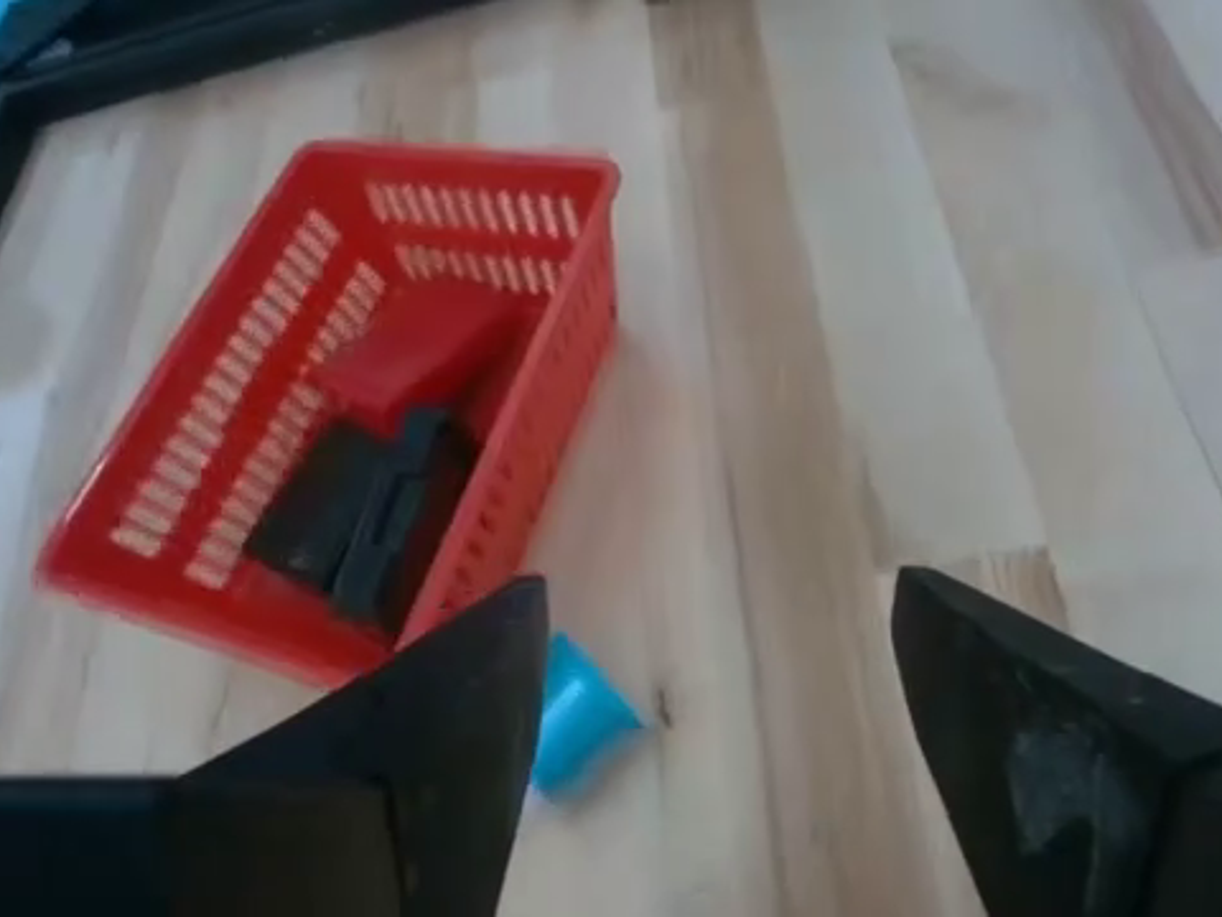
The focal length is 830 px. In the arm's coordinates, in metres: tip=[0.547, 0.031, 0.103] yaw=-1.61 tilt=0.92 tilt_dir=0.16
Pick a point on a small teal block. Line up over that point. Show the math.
Small teal block: pixel (576, 714)
Going straight down, the gripper lands at: (813, 769)
Offset right in the picture ≈ -0.051 m
Offset up in the picture ≈ 0.011 m
Picture right, in the arm's axes = (cos(yaw), sin(yaw)) = (cos(-1.61), sin(-1.61)) = (-0.039, -0.999)
Picture up, in the arm's axes = (-sin(yaw), cos(yaw)) = (0.999, -0.039)
Move = offset right × picture right + offset up × picture up = -0.051 × (-0.039, -0.999) + 0.011 × (0.999, -0.039) = (0.013, 0.051) m
New position = tip + move = (0.547, 0.031) + (0.013, 0.051) = (0.560, 0.082) m
Length of the move = √(0.013² + 0.051²) = 0.053 m
Lined up before the move (within 0.02 m)? 0.053 ≥ 0.02, so no
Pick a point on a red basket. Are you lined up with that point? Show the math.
Red basket: pixel (502, 419)
Going straight down, the gripper lands at: (813, 769)
Offset right in the picture ≈ -0.060 m
Offset up in the picture ≈ 0.072 m
Picture right, in the arm's axes = (cos(yaw), sin(yaw)) = (cos(-1.61), sin(-1.61)) = (-0.039, -0.999)
Picture up, in the arm's axes = (-sin(yaw), cos(yaw)) = (0.999, -0.039)
Move = offset right × picture right + offset up × picture up = -0.060 × (-0.039, -0.999) + 0.072 × (0.999, -0.039) = (0.074, 0.057) m
New position = tip + move = (0.547, 0.031) + (0.074, 0.057) = (0.621, 0.088) m
Length of the move = √(0.074² + 0.057²) = 0.093 m
Lined up (within 0.02 m)? 0.093 ≥ 0.02, so no
